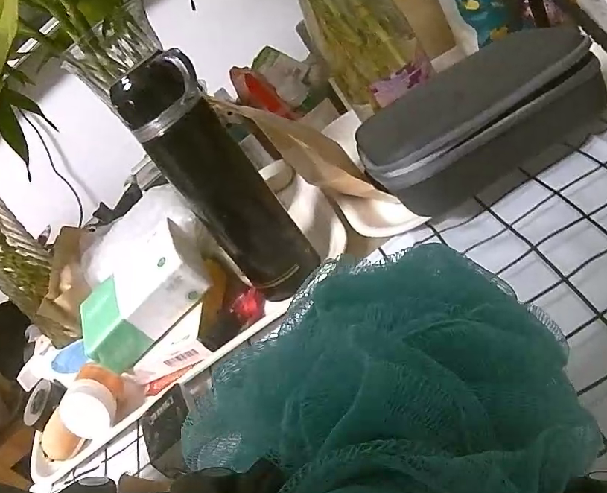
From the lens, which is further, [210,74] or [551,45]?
[210,74]

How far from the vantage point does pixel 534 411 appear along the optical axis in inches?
4.08

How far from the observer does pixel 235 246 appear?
0.487 meters

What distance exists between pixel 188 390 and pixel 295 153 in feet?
0.774

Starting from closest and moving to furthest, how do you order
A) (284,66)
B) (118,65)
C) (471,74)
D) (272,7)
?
(471,74) → (118,65) → (284,66) → (272,7)

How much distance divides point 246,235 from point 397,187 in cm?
13.6

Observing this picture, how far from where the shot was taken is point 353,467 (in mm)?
98

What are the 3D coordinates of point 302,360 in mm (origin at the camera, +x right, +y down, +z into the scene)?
(0, 25, 123)

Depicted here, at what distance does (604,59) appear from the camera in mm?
495

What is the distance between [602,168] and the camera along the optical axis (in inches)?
15.32

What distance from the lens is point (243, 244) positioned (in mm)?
484

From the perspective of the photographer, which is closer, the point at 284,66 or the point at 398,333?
the point at 398,333

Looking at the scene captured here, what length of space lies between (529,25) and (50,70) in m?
0.916

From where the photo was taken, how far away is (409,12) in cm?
70.8

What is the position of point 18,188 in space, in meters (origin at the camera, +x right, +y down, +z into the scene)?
(-0.636, -0.143, 1.120)

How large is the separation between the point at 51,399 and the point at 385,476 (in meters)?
0.569

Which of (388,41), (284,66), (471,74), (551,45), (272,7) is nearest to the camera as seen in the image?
(551,45)

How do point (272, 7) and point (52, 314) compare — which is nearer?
point (52, 314)

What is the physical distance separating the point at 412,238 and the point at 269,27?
2.427 feet

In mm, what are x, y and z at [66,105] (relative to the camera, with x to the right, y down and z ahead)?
(-500, -299, 1068)

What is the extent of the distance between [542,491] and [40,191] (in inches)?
48.44

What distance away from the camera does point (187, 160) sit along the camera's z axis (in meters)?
0.437

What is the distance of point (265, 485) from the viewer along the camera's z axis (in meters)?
0.100
